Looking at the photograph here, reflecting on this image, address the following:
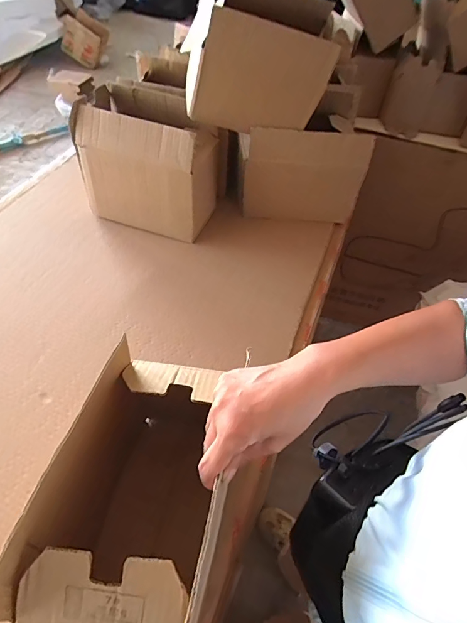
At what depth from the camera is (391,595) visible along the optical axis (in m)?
0.260

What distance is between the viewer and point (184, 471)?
53.3 cm

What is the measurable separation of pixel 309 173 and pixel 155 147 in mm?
300

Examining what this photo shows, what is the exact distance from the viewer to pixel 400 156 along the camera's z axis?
122.5cm

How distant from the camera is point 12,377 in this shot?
58.3 centimetres

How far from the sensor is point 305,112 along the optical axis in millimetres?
649

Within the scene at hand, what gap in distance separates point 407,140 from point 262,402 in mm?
1161

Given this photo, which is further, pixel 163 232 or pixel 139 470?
pixel 163 232

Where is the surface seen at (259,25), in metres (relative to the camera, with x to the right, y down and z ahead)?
(0.035, -0.380, 0.510)

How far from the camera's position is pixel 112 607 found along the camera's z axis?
0.922ft

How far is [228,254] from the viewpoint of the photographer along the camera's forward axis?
0.807 meters

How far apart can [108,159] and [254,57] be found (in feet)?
1.016

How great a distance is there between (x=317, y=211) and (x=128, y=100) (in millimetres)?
436

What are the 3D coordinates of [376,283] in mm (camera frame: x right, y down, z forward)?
(557, -109, 1506)

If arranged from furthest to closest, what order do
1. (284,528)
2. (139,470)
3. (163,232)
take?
(284,528) → (163,232) → (139,470)

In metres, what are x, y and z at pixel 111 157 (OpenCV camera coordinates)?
(-0.218, -0.276, 0.695)

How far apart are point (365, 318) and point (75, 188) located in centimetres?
113.5

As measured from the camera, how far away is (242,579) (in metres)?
1.067

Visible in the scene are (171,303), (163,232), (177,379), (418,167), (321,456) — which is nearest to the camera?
(177,379)

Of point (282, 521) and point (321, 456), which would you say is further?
point (282, 521)

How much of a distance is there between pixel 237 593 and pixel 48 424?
32.44 inches

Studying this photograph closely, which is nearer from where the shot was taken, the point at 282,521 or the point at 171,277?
the point at 171,277

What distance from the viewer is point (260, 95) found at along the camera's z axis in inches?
24.02
